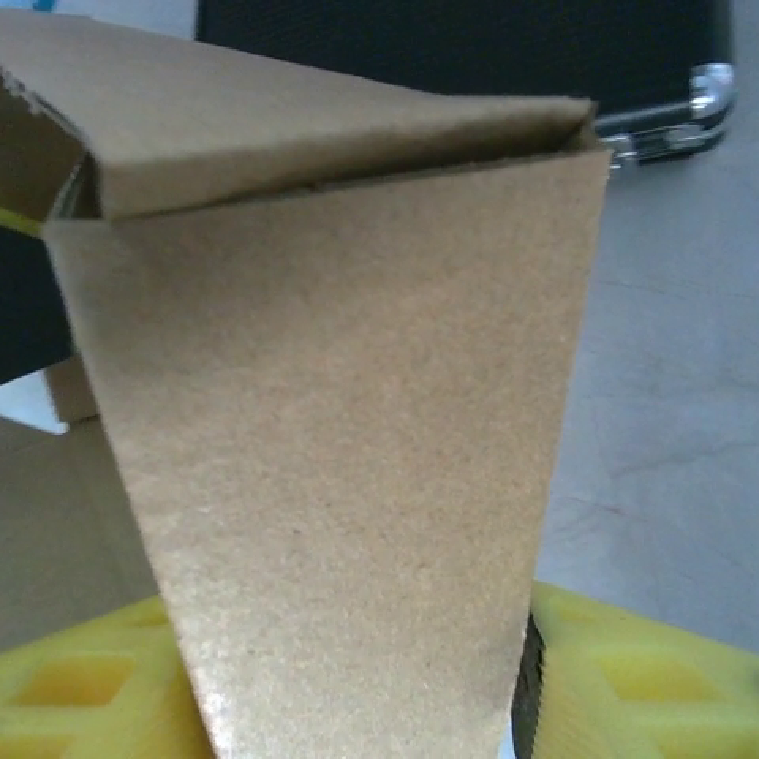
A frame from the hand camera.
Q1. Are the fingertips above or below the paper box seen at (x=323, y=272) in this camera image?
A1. below

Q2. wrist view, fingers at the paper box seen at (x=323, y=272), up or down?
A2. up

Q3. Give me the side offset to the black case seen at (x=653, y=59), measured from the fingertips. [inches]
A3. 4.9 to the right

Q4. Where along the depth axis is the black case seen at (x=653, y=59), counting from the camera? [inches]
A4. 10.2

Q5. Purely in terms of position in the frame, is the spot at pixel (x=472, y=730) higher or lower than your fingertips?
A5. lower

